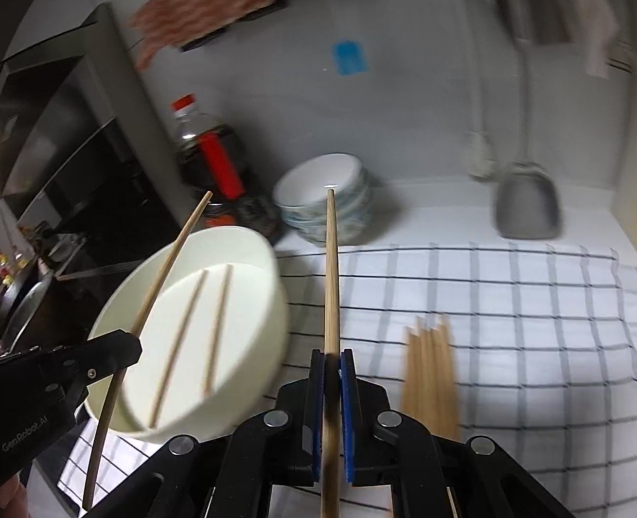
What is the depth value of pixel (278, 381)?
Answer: 28.2 cm
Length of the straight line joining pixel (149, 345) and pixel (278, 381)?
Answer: 20.0 cm
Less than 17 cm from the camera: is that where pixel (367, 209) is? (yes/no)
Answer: no
